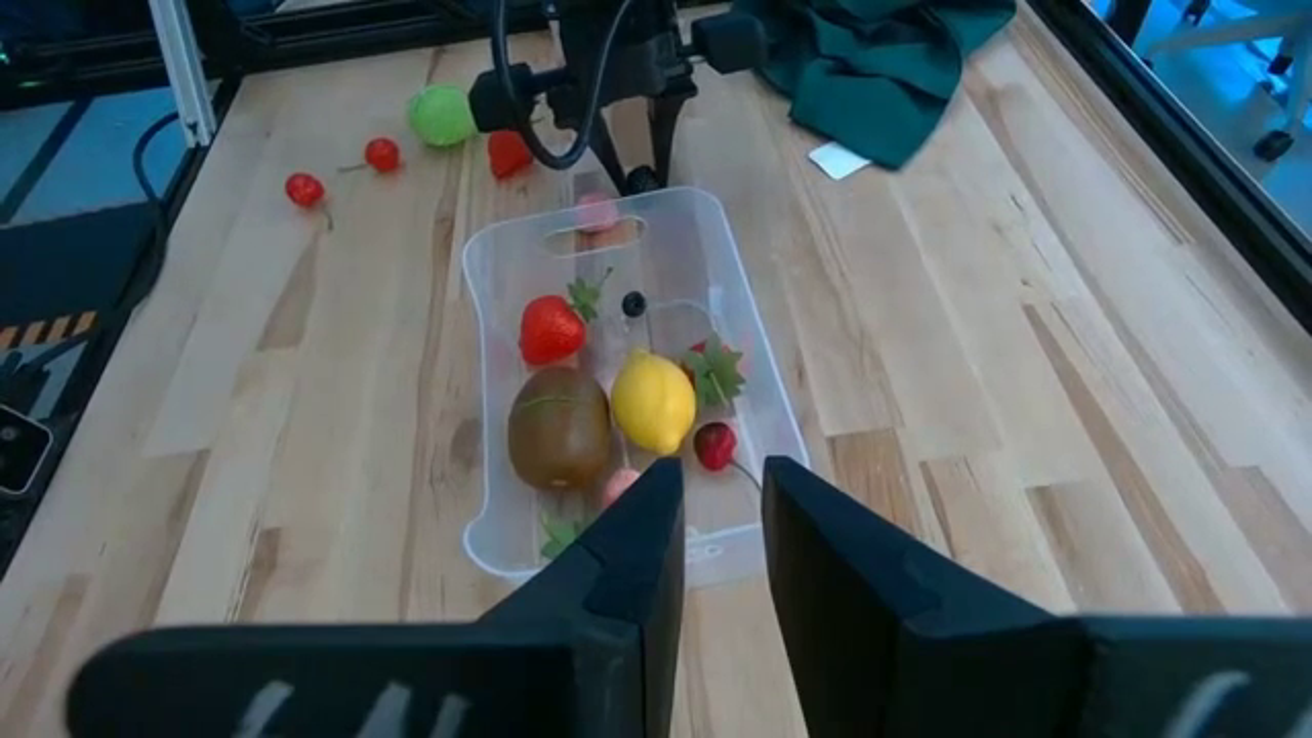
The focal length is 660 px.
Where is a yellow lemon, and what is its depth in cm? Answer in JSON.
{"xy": [654, 400], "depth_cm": 32.8}
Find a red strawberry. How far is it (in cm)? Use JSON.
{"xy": [548, 326], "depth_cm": 38.1}
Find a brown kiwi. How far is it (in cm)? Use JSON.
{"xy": [558, 429], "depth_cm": 32.6}
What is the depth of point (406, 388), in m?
0.403
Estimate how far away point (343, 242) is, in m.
0.485
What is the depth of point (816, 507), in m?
0.084
